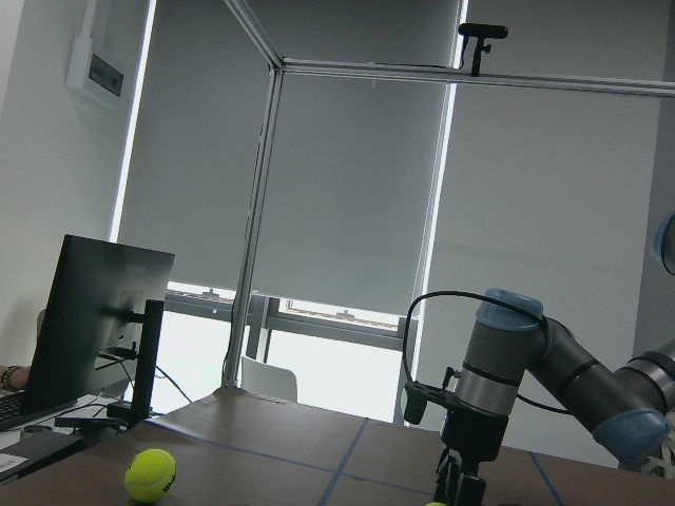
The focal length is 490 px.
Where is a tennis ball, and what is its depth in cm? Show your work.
Pixel: (151, 473)
Edges: (129, 465), (171, 486)
Span in the image = sqrt((171 - 129)^2 + (486 - 465)^2) = 47 px
Actual span ≈ 6.2 cm
Depth = focal length * actual span / span in the image = 490 * 6.2 / 47 = 64.6 cm
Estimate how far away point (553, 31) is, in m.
2.413
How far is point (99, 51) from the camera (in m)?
2.336
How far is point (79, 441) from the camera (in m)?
0.927
